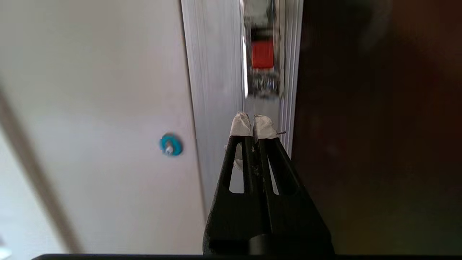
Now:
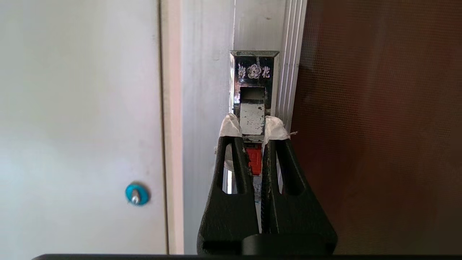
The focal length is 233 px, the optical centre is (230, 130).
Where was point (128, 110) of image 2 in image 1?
[149, 59]
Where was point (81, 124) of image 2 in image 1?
[109, 78]
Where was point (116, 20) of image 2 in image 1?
out of view
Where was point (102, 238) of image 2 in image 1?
[146, 186]
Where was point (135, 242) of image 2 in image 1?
[175, 189]
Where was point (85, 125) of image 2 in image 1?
[113, 79]
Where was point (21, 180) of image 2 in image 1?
[72, 135]
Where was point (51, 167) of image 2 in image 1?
[93, 122]
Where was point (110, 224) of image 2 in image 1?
[150, 173]
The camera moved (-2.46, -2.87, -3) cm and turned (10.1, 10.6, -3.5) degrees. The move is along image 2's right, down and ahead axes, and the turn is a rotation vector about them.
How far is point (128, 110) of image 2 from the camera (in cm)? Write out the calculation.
Same point in image 1: (149, 59)
Lens distortion: small
Corrected for the turn = (149, 59) rotated by (-10.1, -10.6, 3.5) degrees = (105, 92)
Shift in x = 105 − 128 = -23 px
Pixels from centre = 105 − 230 = -125 px
Depth = (focal length × move right − pixels from centre × move ahead) ÷ shift = (233 × (-2.46) − (-125) × (-3)) ÷ (-23) = (-573.18 − 375) ÷ (-23) = -948.18 ÷ (-23) = 41.2 cm
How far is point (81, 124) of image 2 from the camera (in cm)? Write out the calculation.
Same point in image 1: (109, 78)
Lens distortion: small
Corrected for the turn = (109, 78) rotated by (-10.1, -10.6, 3.5) degrees = (55, 107)
Shift in x = 55 − 81 = -26 px
Pixels from centre = 55 − 230 = -175 px
Depth = (focal length × move right − pixels from centre × move ahead) ÷ shift = (233 × (-2.46) − (-175) × (-3)) ÷ (-26) = (-573.18 − 525) ÷ (-26) = -1098.18 ÷ (-26) = 42.2 cm
